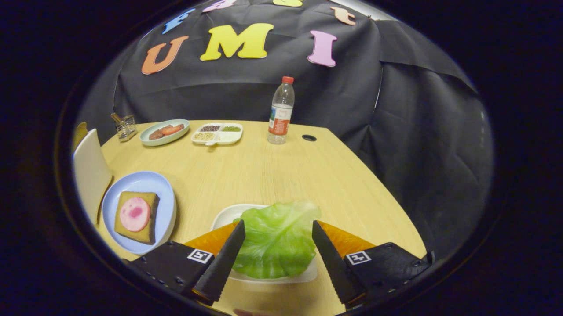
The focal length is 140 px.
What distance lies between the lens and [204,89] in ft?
1.761

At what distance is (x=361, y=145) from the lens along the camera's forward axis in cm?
86.8

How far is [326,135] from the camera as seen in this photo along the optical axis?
0.599 meters

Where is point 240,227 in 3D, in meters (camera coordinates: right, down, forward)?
(-0.045, 0.077, 0.123)

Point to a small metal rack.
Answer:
(125, 125)

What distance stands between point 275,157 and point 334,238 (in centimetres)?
29.8

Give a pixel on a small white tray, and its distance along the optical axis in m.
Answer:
[228, 215], 0.191 m

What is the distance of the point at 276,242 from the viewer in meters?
0.125

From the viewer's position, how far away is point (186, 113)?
22.71 inches

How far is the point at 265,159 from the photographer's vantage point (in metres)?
0.357

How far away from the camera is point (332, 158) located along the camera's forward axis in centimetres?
41.4

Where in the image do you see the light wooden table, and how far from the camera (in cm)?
[272,170], 32.1 cm

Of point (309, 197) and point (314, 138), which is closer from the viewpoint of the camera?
point (309, 197)

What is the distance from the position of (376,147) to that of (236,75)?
92.1 cm

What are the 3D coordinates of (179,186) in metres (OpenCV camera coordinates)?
(-0.213, 0.058, 0.221)

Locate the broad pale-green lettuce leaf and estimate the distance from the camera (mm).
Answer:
(277, 239), 128 mm

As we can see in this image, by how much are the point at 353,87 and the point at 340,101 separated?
0.133 metres

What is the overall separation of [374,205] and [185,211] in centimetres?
37.0

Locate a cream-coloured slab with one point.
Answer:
(89, 173)

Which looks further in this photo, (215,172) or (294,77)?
(294,77)

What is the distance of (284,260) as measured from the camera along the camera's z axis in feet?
0.360

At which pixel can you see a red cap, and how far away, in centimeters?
(288, 80), 32.6 centimeters

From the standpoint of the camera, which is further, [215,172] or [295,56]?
[295,56]
